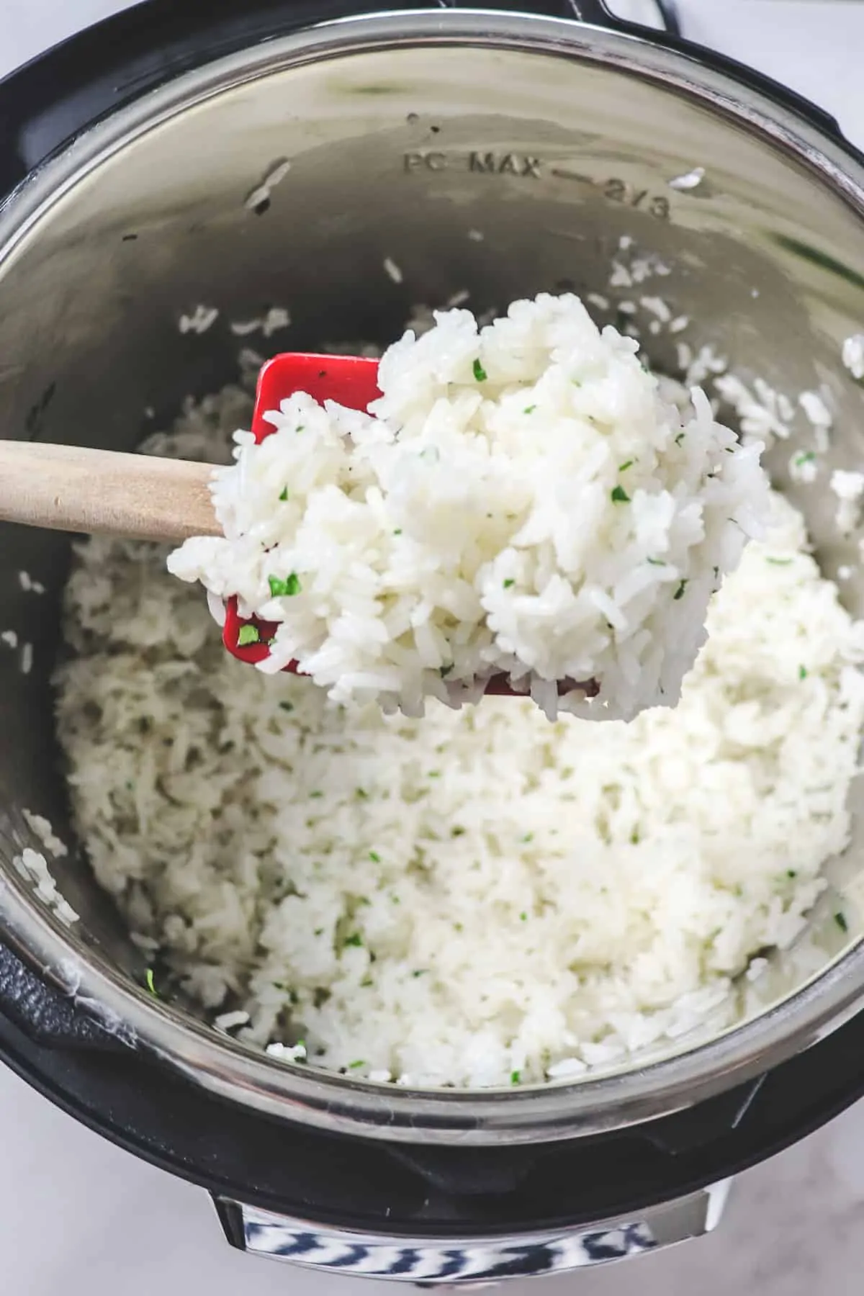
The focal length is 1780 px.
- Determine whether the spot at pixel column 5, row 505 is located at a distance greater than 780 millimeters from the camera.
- no
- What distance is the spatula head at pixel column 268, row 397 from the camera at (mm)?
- 345 millimeters
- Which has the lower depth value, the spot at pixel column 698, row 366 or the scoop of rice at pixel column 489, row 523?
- the scoop of rice at pixel column 489, row 523
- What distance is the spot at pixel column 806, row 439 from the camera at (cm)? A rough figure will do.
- 41 centimeters
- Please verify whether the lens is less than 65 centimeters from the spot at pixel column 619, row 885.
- yes
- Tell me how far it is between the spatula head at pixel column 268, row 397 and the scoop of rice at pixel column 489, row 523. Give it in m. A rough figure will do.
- 0.07 meters
